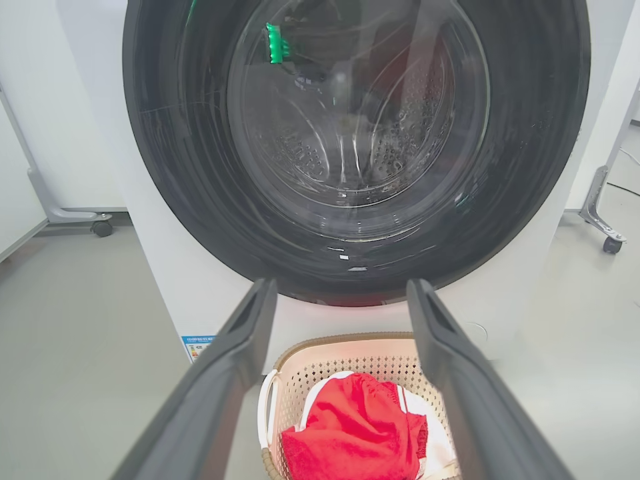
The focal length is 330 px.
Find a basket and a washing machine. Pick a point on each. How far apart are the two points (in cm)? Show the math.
Basket: at (376, 354), depth ≈ 53.5 cm
Washing machine: at (340, 132), depth ≈ 41.6 cm
Offset in the image plane ≈ 32.3 cm
Depth offset = 53.5 − 41.6 = 11.9 cm
Total distance = √(offset in the image plane² + depth offset²) = √(32.3² + 11.9²) = 34.4 cm
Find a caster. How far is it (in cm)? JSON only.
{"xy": [610, 245], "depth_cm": 101.2}
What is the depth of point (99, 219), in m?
1.117
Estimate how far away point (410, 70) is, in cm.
37.1
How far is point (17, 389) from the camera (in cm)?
58.7
